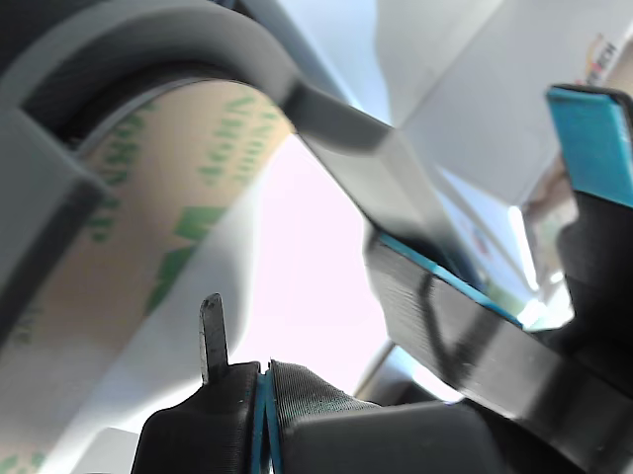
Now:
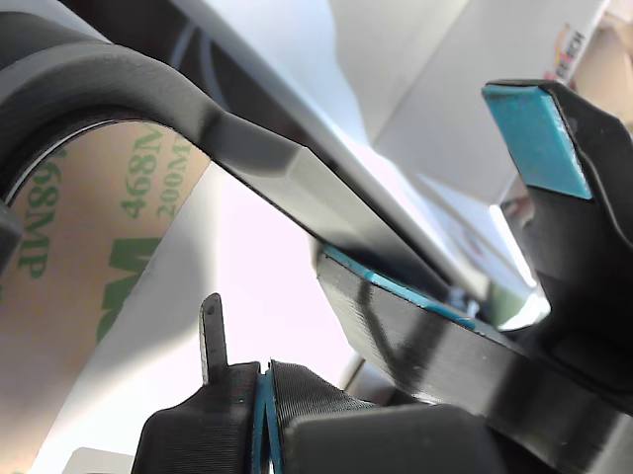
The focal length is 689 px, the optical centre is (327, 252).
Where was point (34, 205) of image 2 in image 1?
[109, 162]
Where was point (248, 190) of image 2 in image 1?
[320, 166]
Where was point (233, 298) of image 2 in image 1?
[287, 279]
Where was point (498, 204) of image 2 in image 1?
[519, 206]
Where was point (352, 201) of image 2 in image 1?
[426, 191]
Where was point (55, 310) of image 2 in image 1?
[112, 279]
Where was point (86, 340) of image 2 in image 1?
[137, 313]
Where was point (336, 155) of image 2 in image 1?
hidden
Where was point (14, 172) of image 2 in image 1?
[89, 120]
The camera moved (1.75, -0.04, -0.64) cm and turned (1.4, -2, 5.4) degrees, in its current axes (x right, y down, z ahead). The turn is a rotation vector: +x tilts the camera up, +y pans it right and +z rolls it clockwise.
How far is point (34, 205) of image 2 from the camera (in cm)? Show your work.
Match in image 1: (109, 162)
Lens distortion: too large to triangulate
Depth by eye ≈ 9.6 cm
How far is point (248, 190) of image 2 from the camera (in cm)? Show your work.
Match in image 1: (320, 166)
Lens distortion: small
Without the rotation = (320, 166) rotated by (-1.4, 2, -5.4) degrees = (337, 183)
Parallax in x = 337 - 248 = 89 px
Pixels from centre = 337 - 327 = 10 px
Depth = (focal length · move right - pixels from centre · move ahead) / parallax = (689 · 1.75 - 10 · (-0.64)) / 89 = (1205.75 - (-6.4)) / 89 = 1212.15 / 89 = 13.6 cm
